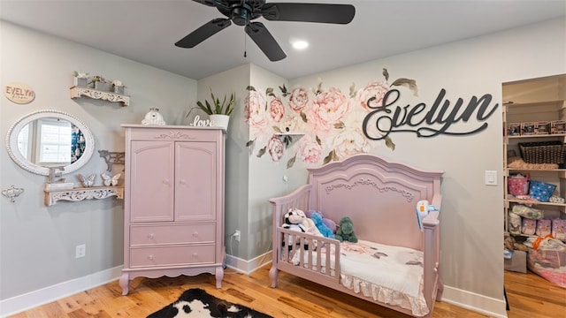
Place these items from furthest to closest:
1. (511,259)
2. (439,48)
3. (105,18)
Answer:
(511,259) > (439,48) > (105,18)

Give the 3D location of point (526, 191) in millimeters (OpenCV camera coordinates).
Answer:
(2838, 376, 2836)

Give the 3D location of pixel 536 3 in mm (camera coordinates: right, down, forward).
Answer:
(1694, -1044, 1628)

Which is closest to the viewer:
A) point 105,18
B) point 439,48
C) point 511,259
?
point 105,18

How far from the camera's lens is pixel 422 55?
2301 millimetres

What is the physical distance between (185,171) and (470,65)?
2730 millimetres

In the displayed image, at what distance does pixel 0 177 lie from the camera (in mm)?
1896

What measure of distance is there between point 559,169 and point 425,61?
1955 millimetres

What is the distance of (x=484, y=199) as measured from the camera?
203 centimetres

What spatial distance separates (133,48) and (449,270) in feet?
11.7

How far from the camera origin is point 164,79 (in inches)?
115

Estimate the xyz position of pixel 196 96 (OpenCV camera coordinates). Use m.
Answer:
(-1.16, -0.84, 3.27)

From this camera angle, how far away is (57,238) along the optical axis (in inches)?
85.2

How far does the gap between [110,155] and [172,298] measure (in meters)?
1.53

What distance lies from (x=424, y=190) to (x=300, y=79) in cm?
191

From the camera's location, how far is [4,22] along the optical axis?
1896 mm

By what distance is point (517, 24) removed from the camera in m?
1.88

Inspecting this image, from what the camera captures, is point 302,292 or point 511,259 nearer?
point 302,292

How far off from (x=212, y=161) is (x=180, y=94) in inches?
48.8

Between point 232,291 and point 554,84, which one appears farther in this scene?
point 554,84

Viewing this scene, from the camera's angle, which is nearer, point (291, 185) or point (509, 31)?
point (509, 31)

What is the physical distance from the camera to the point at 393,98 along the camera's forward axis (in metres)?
2.45

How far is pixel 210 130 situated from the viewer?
240 cm
